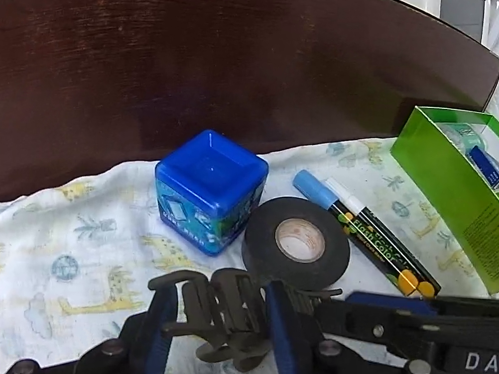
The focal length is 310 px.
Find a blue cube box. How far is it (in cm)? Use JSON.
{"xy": [212, 191], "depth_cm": 16.9}
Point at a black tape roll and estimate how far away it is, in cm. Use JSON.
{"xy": [297, 240], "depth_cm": 20.1}
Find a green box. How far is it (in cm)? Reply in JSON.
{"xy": [458, 186], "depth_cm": 23.5}
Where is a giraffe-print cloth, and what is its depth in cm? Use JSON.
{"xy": [0, 275], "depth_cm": 16.8}
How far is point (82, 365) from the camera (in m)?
0.07
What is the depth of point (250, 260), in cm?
19.0
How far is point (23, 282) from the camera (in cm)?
16.9
